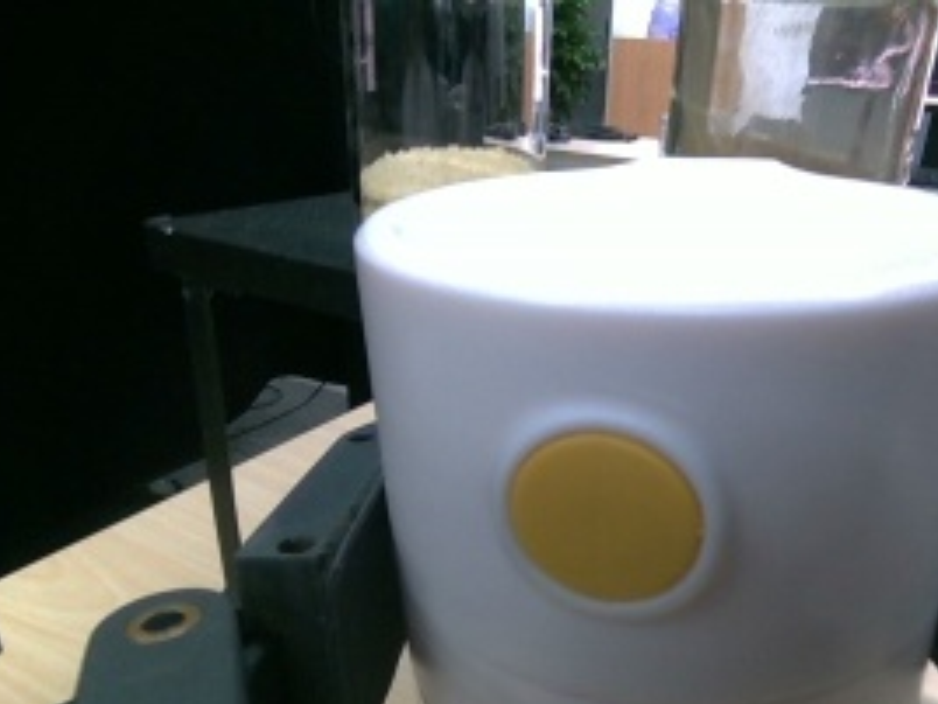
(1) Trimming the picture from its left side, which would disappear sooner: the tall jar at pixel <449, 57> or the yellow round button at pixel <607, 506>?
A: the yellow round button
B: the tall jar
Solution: B
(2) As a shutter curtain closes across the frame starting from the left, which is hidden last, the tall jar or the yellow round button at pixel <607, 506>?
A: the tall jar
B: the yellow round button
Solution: B
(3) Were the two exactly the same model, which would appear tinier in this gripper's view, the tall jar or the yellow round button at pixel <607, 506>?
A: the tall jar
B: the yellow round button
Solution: A
